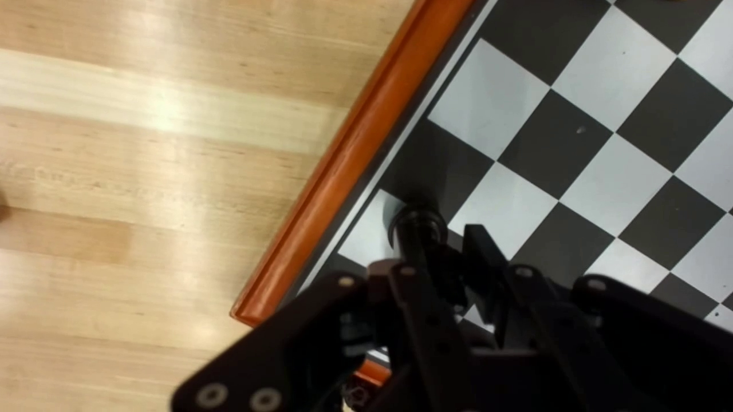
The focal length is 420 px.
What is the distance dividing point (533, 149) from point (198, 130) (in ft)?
0.53

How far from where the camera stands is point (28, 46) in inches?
7.54

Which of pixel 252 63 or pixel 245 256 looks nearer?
pixel 252 63

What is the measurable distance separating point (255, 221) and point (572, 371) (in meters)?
0.18

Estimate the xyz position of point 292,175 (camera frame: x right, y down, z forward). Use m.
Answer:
(-0.039, -0.016, 0.216)

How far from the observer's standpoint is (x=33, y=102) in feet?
0.66

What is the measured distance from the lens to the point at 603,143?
196 millimetres

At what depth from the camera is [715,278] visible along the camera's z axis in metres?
0.23

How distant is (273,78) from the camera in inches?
7.86

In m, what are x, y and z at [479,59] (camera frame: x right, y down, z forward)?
(0.048, -0.064, 0.182)

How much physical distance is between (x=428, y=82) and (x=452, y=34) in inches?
0.87

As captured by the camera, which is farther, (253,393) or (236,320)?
(236,320)

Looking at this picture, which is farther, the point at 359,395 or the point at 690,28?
the point at 359,395

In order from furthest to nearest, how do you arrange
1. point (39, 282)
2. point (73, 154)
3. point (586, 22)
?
point (39, 282)
point (73, 154)
point (586, 22)

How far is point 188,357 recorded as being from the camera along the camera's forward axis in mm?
254

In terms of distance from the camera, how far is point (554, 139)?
0.20 m

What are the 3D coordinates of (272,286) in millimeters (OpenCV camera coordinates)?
(-51, 42, 223)

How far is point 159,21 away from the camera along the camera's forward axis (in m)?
0.19

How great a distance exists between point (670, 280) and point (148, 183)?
27.9 cm

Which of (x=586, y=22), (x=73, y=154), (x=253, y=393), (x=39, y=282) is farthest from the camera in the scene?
(x=39, y=282)

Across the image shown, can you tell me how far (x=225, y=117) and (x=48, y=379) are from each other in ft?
0.66

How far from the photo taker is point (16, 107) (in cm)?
20.1

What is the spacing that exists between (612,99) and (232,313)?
0.710ft
